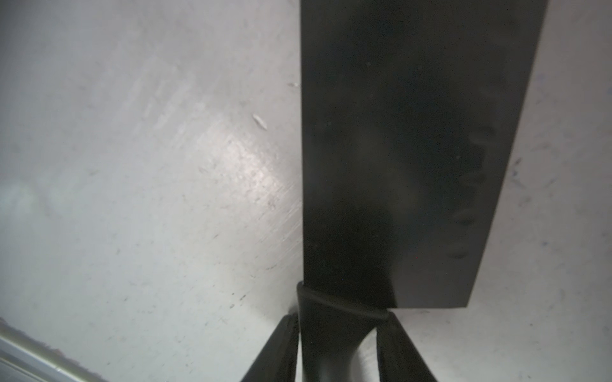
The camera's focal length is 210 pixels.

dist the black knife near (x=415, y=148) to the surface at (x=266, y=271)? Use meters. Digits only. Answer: 0.069
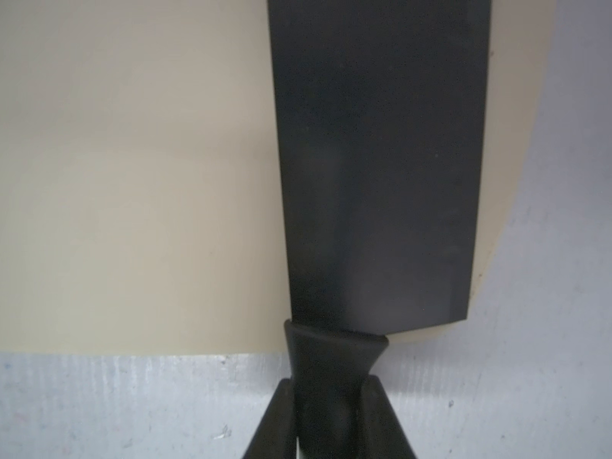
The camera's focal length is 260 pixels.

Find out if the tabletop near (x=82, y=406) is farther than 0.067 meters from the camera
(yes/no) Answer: yes
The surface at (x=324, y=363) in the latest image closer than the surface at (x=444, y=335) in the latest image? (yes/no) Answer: yes
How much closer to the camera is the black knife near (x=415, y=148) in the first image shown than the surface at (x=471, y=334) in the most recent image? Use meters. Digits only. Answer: 0.035
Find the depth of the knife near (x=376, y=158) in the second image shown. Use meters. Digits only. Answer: 0.089
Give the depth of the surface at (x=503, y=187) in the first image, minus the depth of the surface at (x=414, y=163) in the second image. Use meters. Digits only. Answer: -0.020
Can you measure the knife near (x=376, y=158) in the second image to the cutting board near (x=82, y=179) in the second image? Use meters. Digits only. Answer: 0.098
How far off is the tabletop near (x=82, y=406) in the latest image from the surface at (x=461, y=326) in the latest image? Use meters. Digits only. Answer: 0.150
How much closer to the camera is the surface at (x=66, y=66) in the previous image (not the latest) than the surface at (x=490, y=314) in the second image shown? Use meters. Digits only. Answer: 0.038
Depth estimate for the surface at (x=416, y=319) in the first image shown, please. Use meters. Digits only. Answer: 0.091
